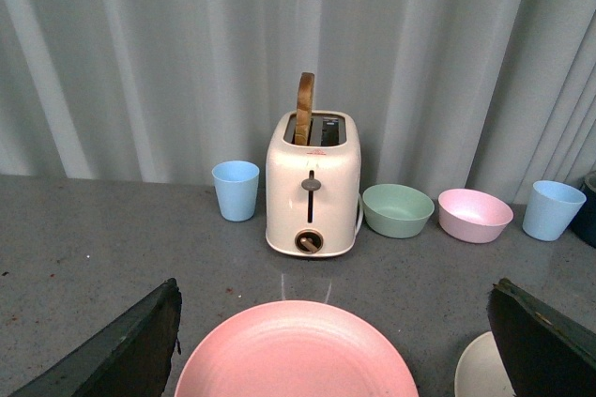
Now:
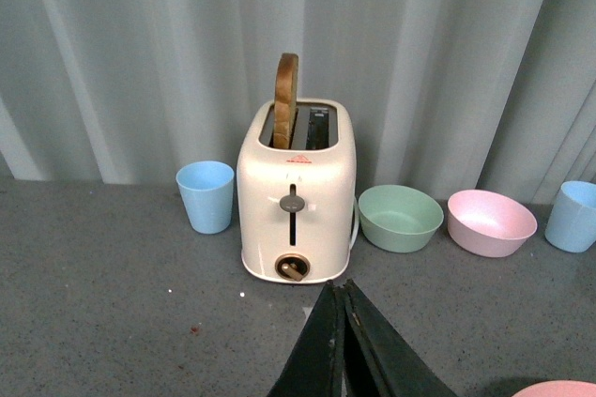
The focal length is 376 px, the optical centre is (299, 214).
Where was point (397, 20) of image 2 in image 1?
[394, 47]
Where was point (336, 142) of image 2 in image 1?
[345, 141]
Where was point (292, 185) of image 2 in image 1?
[311, 171]
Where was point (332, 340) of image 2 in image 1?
on the gripper
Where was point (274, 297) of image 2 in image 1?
[293, 268]
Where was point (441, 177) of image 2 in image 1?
[434, 180]
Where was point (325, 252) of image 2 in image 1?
[336, 229]
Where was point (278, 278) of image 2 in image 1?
[297, 251]
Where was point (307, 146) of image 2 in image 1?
[322, 144]
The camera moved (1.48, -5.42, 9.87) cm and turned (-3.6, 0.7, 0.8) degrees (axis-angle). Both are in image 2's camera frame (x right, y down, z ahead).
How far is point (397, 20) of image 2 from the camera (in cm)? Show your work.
Same point in image 1: (394, 47)
Lens distortion: small
Without the rotation = (394, 47) rotated by (3.6, -0.7, -0.8) degrees = (389, 17)
Parallax in x = 389 - 397 = -8 px, too small to triangulate
Depth: about 48.1 cm
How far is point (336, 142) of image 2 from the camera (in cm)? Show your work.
Same point in image 1: (345, 141)
Lens distortion: small
Without the rotation = (345, 141) rotated by (3.6, -0.7, -0.8) degrees = (340, 116)
Parallax in y = 116 - 142 = -26 px
Pixels from centre = 116 - 214 = -98 px
Depth = (focal length * move down - pixels from centre * move ahead) / parallax = (376 * (-5.42) - (-98) * 9.87) / (-26) = (-2037.92 - (-967.26)) / (-26) = -1070.66 / (-26) = 41.2 cm
